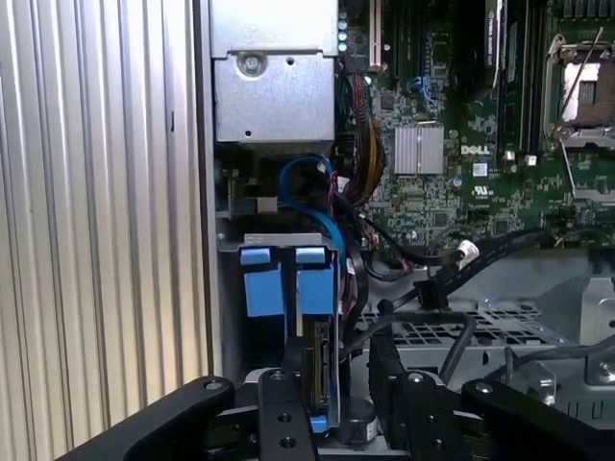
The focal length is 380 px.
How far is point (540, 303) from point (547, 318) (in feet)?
0.046

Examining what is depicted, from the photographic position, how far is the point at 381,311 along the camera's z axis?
0.339m

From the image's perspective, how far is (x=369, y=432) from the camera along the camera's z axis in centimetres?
24.7

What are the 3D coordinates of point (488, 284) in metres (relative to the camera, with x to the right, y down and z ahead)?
(0.177, 0.049, 0.372)

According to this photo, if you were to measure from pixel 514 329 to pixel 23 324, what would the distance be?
1.525 feet

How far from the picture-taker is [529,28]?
32.5cm

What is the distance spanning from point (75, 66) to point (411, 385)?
0.400m

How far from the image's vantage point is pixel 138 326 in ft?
1.247

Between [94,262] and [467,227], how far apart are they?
1.184 ft

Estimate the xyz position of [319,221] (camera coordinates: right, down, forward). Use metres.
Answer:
(0.008, -0.009, 0.264)

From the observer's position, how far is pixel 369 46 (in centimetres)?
32.2

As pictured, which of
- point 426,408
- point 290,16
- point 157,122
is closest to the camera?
point 426,408

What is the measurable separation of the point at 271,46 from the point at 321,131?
0.050m

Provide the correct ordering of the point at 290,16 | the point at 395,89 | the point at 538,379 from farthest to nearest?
the point at 395,89
the point at 538,379
the point at 290,16

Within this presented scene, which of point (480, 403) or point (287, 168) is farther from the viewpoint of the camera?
point (287, 168)

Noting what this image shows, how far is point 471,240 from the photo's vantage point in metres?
0.353

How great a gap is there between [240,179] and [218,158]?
0.029 m

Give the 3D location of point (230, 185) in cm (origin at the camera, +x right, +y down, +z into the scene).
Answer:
(-4.6, -2.9, 22.6)

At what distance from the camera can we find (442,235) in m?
0.353

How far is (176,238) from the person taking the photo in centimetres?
36.9

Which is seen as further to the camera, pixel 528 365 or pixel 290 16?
pixel 528 365

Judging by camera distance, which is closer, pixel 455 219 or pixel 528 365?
pixel 528 365

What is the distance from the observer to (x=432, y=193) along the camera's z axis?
34.8 centimetres
